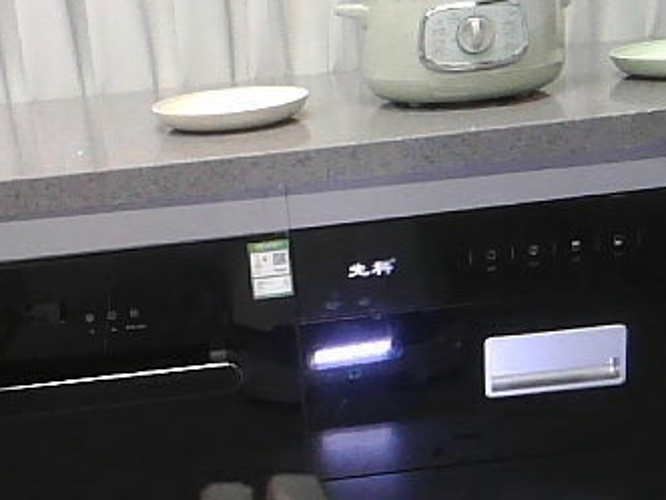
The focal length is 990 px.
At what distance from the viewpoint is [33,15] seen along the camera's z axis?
5.192 ft

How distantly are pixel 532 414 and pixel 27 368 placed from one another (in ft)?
1.915

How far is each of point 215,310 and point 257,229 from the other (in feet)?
0.337

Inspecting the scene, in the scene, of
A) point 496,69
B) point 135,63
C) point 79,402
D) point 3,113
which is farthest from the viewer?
point 135,63

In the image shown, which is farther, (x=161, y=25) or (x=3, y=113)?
(x=161, y=25)

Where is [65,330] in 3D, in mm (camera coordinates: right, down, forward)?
(-294, 88, 1079)

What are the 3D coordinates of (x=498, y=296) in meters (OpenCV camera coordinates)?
(0.184, 0.053, 1.138)

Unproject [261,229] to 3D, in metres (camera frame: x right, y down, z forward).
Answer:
(-0.077, -0.021, 1.077)

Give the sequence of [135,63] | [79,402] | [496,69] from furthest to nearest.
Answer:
[135,63], [496,69], [79,402]

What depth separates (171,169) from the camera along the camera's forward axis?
103.7 centimetres

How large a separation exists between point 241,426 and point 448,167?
0.373 metres

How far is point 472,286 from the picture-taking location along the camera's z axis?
1131 mm

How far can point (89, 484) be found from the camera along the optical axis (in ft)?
3.702

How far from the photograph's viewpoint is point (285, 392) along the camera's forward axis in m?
1.137

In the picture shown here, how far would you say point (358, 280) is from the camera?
3.642ft

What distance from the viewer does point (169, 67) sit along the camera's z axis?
5.388 ft

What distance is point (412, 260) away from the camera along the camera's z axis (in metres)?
1.112

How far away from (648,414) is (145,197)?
0.640 meters

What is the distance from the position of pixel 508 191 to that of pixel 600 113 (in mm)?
122

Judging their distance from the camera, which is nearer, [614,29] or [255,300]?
[255,300]

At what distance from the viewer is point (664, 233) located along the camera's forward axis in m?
1.142

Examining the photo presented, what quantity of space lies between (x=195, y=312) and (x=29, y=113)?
551 millimetres

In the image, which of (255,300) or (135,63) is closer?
(255,300)
